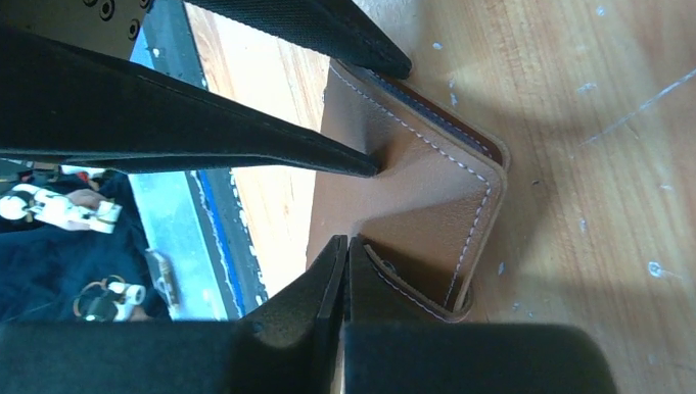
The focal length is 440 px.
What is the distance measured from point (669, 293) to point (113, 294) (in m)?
1.138

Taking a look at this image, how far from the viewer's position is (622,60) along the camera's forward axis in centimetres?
8.2

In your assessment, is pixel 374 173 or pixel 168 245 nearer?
pixel 374 173

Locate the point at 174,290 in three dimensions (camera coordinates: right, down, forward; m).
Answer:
(-0.246, 0.132, 0.634)

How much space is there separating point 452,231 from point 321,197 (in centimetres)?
7.1

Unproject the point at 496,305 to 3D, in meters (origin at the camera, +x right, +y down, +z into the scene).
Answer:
(0.043, 0.032, 0.127)

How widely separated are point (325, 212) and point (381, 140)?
0.049 m

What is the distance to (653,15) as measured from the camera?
0.076 metres

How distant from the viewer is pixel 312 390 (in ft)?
0.177

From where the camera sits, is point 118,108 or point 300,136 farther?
point 300,136

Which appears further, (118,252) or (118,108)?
(118,252)

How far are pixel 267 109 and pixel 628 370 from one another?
0.186m

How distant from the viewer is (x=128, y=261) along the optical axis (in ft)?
3.407

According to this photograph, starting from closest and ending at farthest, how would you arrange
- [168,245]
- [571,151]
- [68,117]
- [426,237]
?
[68,117] → [571,151] → [426,237] → [168,245]

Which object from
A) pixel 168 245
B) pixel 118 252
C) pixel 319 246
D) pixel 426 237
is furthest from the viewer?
pixel 118 252

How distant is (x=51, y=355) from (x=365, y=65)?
0.351 ft

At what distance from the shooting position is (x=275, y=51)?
20.2cm

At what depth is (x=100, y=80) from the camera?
0.237 ft

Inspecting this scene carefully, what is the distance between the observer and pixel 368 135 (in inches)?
5.26

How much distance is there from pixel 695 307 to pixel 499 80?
6.3 centimetres

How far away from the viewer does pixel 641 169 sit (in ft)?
0.277

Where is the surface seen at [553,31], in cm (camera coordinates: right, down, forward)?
(4.4, -3.6, 9.2)

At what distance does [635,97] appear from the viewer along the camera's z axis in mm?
82
